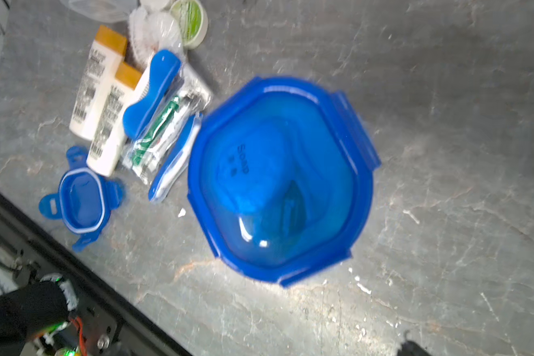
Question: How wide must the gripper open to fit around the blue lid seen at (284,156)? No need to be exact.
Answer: ~8 cm

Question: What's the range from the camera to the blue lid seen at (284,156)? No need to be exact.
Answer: ~12 cm

